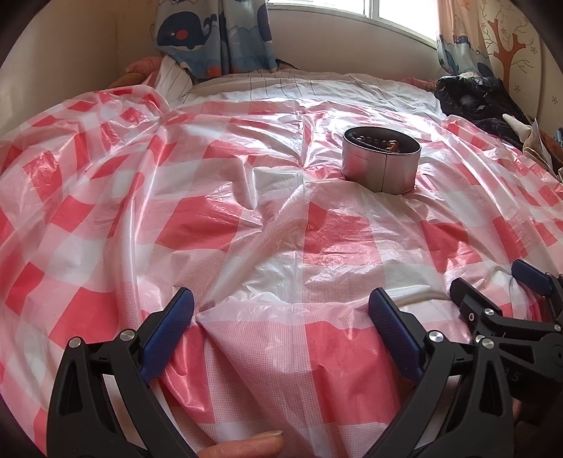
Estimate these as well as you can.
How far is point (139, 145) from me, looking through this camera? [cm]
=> The estimated depth of point (139, 145) from the camera is 27.8 cm.
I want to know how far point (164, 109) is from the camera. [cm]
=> From where the picture was taken, point (164, 109) is about 44.7 cm away.
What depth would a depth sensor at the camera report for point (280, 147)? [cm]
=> Point (280, 147) has a depth from the camera of 26.6 cm.
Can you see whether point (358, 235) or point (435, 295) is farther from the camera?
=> Of point (358, 235) and point (435, 295), the one sitting further away is point (358, 235).
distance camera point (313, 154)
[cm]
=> The depth at point (313, 154) is 27.7 cm.
